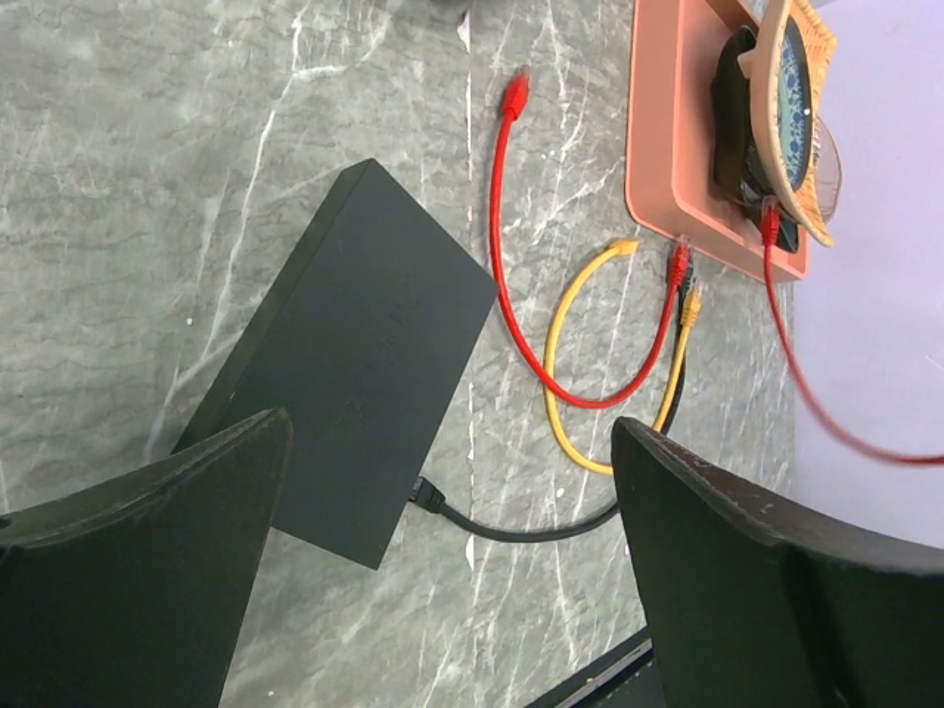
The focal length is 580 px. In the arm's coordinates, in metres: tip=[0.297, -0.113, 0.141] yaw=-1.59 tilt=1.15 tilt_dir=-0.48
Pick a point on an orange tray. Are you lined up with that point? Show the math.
Orange tray: pixel (680, 36)
Spot straight below the gripper: (238, 413)
Error right in the image ≈ 0.309 m
Error up in the image ≈ 0.289 m
Image right, in the arm's axes = (cos(yaw), sin(yaw)) = (cos(-1.59), sin(-1.59)) = (-0.019, -1.000)
Image up, in the arm's axes = (-sin(yaw), cos(yaw)) = (1.000, -0.019)
Move = error right · image right + error up · image up = 0.309 · (-0.019, -1.000) + 0.289 · (1.000, -0.019) = (0.283, -0.314) m
Target = tip + move = (0.297, -0.113) + (0.283, -0.314) = (0.580, -0.427) m
Distance to move = √(0.283² + (-0.314)²) = 0.423 m
Lined up (within 0.02 m)? 0.423 ≥ 0.02, so no
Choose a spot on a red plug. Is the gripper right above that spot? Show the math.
Red plug: pixel (519, 89)
Spot straight below the gripper: (238, 413)
Error right in the image ≈ 0.153 m
Error up in the image ≈ 0.195 m
Image right, in the arm's axes = (cos(yaw), sin(yaw)) = (cos(-1.59), sin(-1.59)) = (-0.019, -1.000)
Image up, in the arm's axes = (-sin(yaw), cos(yaw)) = (1.000, -0.019)
Move = error right · image right + error up · image up = 0.153 · (-0.019, -1.000) + 0.195 · (1.000, -0.019) = (0.192, -0.157) m
Target = tip + move = (0.297, -0.113) + (0.192, -0.157) = (0.489, -0.270) m
Distance to move = √(0.192² + (-0.157)²) = 0.248 m
Lined up (within 0.02 m)? 0.248 ≥ 0.02, so no
